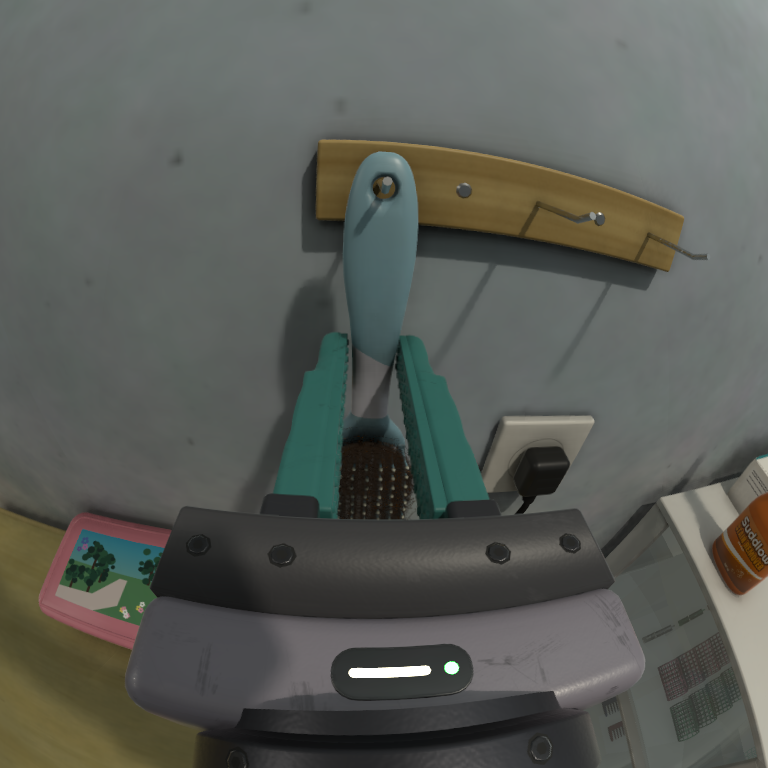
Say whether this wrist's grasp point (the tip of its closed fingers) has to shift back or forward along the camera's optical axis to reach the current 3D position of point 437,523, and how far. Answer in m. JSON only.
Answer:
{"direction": "back", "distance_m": 0.105}

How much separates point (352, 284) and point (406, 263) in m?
0.023

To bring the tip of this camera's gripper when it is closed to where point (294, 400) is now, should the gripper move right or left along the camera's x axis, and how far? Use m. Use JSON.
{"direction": "left", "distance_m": 0.054}

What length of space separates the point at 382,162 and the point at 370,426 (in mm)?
119

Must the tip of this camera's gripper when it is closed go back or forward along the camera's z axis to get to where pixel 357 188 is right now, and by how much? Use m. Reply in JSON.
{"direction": "back", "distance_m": 0.047}

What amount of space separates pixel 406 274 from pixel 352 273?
0.069 feet

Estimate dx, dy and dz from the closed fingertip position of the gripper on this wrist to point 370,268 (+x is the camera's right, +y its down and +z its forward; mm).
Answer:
(0, -29, -33)

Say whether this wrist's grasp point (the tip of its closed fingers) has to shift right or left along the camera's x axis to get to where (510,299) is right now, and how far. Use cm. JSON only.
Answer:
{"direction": "right", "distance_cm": 8.0}

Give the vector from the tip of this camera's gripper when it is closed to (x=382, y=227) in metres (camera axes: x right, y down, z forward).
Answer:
(0.005, -0.043, -0.041)

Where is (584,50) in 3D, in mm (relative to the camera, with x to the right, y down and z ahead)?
(106, -176, 112)

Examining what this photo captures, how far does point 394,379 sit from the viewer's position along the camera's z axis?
0.231 metres

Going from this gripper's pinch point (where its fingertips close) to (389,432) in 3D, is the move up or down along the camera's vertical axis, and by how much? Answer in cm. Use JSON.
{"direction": "down", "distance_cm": 4.0}

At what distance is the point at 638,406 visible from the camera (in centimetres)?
26.1

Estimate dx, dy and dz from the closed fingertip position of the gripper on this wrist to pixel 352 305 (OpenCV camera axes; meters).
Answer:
(-0.007, -0.016, -0.024)

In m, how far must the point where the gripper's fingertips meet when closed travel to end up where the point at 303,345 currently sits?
0.063

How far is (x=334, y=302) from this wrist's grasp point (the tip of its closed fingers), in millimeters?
48

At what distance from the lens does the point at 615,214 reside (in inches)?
6.20

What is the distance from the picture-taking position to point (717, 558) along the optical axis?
24.6 centimetres

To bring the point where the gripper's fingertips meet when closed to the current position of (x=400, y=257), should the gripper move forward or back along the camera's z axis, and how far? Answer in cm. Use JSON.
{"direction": "back", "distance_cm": 3.4}

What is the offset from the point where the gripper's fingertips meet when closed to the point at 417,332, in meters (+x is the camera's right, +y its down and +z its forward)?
(0.025, -0.015, 0.045)
